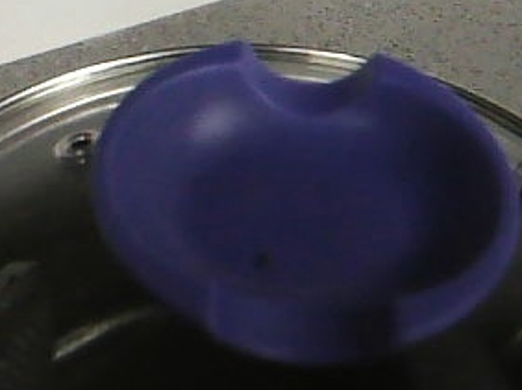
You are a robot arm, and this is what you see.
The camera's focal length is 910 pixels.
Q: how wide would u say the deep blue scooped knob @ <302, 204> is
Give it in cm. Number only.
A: 5.9
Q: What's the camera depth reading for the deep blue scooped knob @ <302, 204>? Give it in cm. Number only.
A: 13.6
